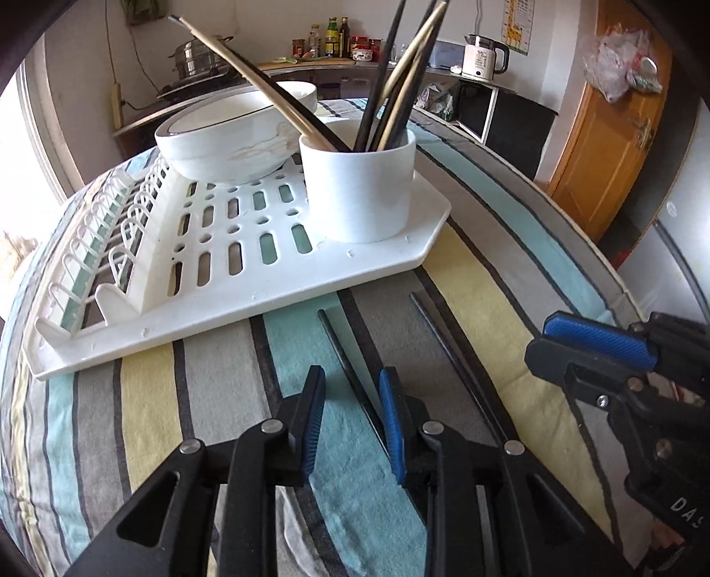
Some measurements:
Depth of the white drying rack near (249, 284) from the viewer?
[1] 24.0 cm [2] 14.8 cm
2
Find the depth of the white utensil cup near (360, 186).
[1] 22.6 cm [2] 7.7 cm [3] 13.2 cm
3
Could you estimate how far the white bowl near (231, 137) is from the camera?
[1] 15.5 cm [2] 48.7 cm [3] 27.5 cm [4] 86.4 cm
1
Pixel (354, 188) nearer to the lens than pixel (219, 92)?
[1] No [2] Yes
2
